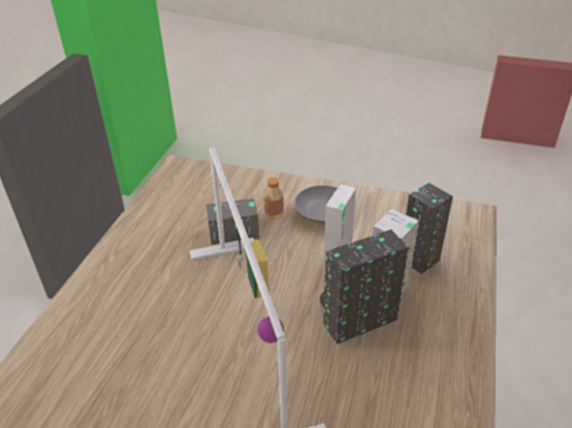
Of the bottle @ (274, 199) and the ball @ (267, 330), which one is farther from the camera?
the bottle
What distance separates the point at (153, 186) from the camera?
roughly 1.66 m
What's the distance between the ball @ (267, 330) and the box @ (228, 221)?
roughly 0.54 m
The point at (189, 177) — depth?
roughly 1.69 m
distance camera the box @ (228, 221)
roughly 1.42 m
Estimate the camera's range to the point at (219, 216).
roughly 1.36 m
